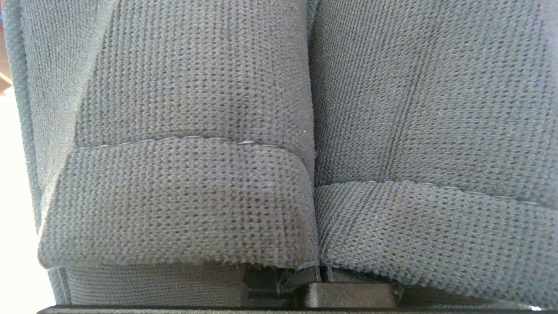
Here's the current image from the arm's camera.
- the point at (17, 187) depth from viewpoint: 75 cm
